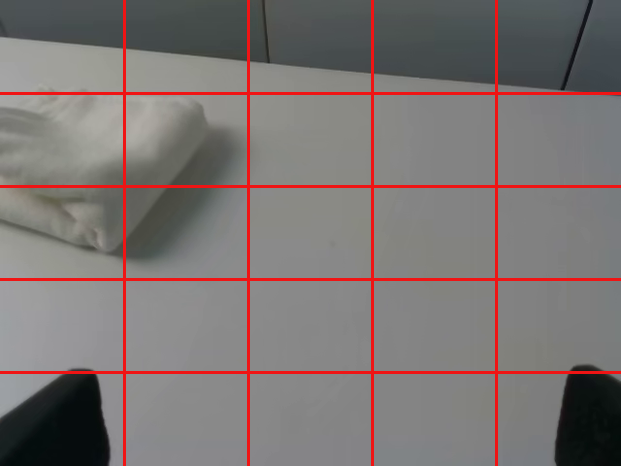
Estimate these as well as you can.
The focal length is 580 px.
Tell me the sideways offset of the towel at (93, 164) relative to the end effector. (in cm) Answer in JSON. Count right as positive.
{"right_cm": -17.5}
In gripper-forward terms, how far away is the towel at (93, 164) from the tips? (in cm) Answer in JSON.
{"estimate_cm": 35.6}
